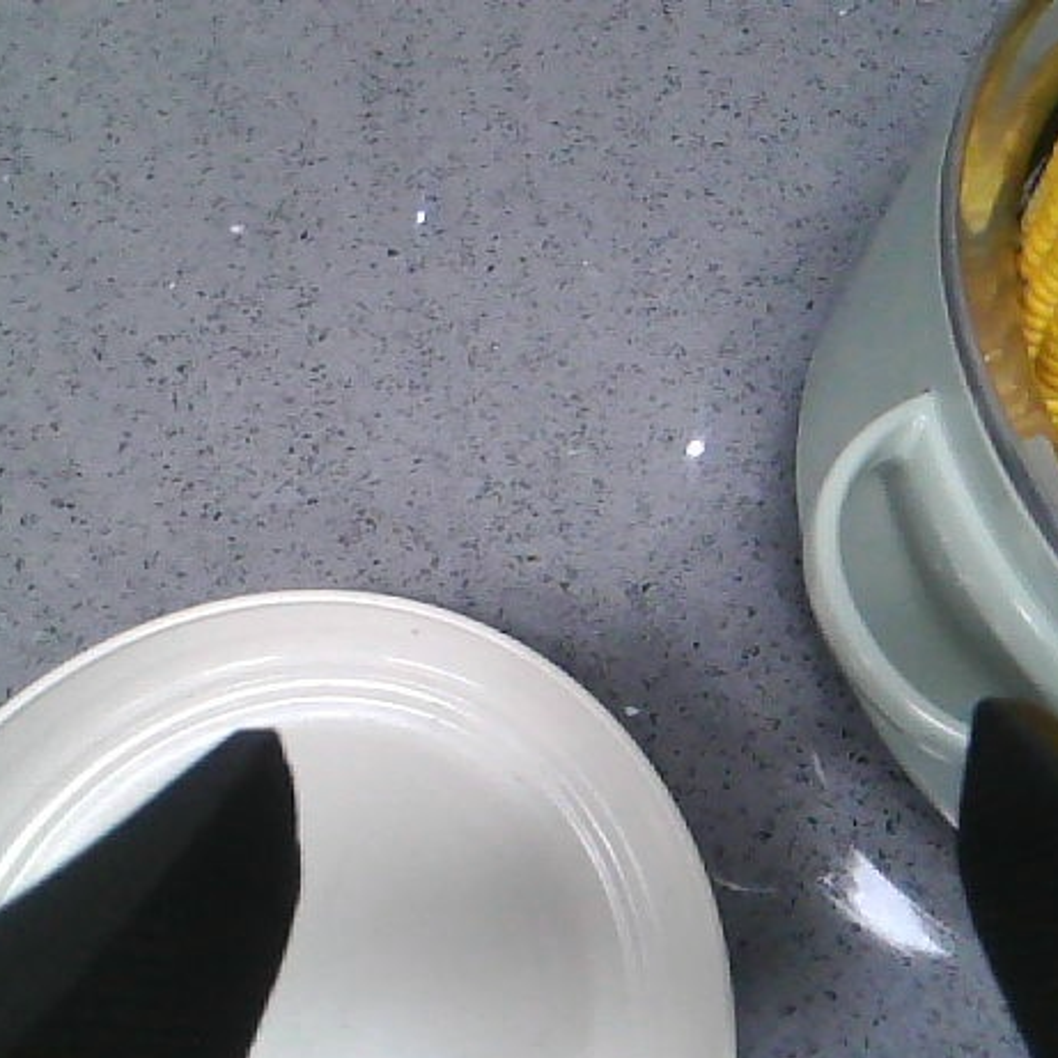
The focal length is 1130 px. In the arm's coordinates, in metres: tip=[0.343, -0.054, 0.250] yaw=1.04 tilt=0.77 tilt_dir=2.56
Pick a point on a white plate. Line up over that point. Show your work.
White plate: pixel (508, 930)
Going straight down, the gripper lands at: (569, 889)
Error right in the image ≈ -0.014 m
Error up in the image ≈ -0.009 m
Image right, in the arm's axes = (cos(yaw), sin(yaw)) = (cos(1.04), sin(1.04)) = (0.506, 0.862)
Image up, in the arm's axes = (-sin(yaw), cos(yaw)) = (-0.862, 0.506)
Move = error right × image right + error up × image up = -0.014 × (0.506, 0.862) + (-0.009) × (-0.862, 0.506) = (0.001, -0.017) m
Goal = tip + move = (0.343, -0.054) + (0.001, -0.017) = (0.344, -0.071) m
Length of the move = √(0.001² + (-0.017)²) = 0.017 m
Lined up already (within 0.02 m)? 0.017 < 0.02, so yes
